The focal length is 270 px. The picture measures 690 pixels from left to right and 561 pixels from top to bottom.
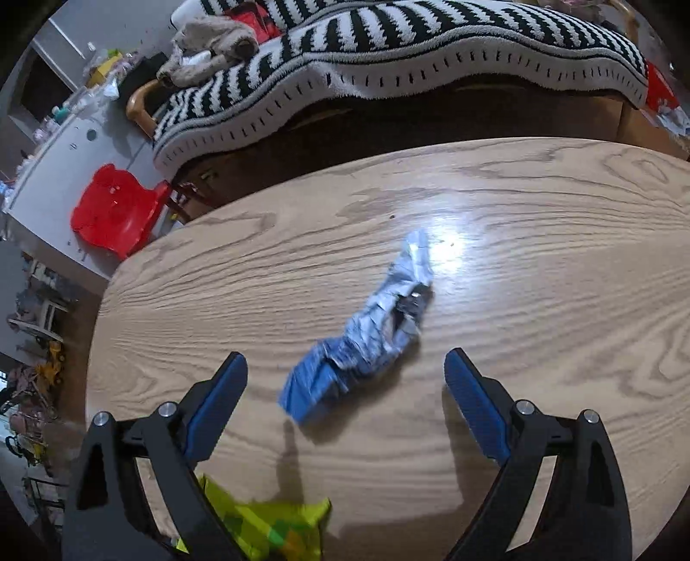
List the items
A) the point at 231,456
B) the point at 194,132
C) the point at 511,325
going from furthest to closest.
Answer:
the point at 194,132 > the point at 231,456 > the point at 511,325

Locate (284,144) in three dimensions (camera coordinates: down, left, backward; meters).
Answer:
(-0.362, 0.163, -0.616)

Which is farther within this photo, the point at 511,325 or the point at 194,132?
the point at 194,132

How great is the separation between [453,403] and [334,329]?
0.283 feet

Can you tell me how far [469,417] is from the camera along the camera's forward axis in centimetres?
8.6

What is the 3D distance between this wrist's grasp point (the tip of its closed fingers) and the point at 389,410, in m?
0.04

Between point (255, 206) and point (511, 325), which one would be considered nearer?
point (511, 325)

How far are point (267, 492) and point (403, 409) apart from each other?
114mm

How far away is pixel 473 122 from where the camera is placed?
1.678ft

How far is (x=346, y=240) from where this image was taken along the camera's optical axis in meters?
0.19

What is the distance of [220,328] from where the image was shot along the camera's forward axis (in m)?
0.20

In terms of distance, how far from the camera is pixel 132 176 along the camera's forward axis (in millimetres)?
739

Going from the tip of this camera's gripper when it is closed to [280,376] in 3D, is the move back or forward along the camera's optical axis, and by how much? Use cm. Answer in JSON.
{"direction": "forward", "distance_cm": 3.6}

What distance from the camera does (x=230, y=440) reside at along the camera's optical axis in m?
0.16

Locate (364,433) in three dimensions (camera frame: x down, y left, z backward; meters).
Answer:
(0.087, -0.010, -0.134)

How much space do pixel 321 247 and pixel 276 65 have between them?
0.55m

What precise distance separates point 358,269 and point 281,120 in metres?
0.56

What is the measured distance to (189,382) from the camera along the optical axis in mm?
191

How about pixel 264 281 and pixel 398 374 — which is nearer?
pixel 398 374

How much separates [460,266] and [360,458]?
13.1 centimetres

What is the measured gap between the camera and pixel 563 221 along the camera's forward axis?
13.5cm

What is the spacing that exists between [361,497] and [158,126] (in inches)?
39.32

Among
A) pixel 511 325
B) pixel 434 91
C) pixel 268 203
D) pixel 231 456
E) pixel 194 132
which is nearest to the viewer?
pixel 511 325

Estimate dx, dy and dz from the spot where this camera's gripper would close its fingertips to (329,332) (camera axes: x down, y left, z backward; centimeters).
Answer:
(-0.5, 1.2, -3.7)

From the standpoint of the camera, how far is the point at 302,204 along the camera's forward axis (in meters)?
0.22

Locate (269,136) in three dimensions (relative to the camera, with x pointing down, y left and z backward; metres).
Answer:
(-0.376, 0.198, -0.588)

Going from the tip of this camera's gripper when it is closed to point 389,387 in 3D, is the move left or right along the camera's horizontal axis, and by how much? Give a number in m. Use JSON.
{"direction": "right", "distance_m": 0.023}
